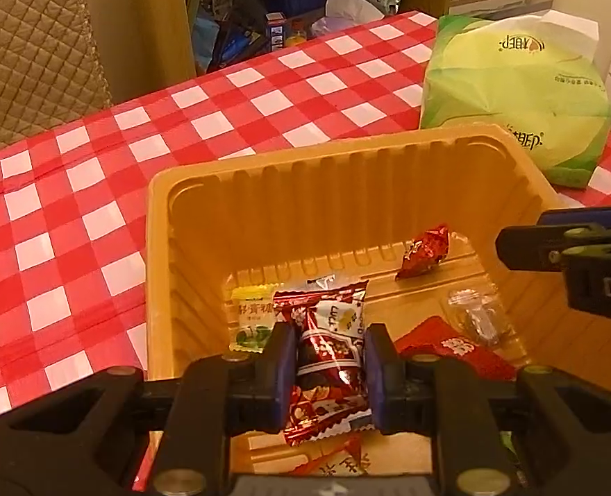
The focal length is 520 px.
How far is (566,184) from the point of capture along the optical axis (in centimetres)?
34.6

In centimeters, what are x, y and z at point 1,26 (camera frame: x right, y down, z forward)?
(-57.1, -39.5, 77.2)

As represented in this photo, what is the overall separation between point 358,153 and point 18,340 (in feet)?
0.769

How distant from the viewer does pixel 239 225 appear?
29.5cm

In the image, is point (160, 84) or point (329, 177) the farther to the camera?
point (160, 84)

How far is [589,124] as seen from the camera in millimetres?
301

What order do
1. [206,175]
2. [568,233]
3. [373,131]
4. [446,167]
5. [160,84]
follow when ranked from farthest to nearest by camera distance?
[160,84], [373,131], [446,167], [206,175], [568,233]

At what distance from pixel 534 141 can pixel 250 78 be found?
261 millimetres

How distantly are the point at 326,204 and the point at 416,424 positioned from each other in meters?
0.211

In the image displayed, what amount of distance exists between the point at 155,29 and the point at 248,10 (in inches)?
8.29

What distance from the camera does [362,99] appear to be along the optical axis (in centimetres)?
42.8

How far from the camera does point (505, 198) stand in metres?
0.287

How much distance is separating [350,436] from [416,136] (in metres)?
0.171

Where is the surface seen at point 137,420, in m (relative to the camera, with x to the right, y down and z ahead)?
(-0.032, 0.033, 0.092)

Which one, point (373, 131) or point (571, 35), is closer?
point (571, 35)

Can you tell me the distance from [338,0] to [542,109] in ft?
2.721

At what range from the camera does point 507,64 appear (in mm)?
313

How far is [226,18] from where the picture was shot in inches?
40.70

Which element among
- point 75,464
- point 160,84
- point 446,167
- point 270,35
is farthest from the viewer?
point 160,84

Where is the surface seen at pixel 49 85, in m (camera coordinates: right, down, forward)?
(-0.508, -0.309, 0.893)

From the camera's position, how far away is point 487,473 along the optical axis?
62mm

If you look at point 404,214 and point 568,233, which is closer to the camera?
point 568,233

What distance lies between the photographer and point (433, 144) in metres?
0.291
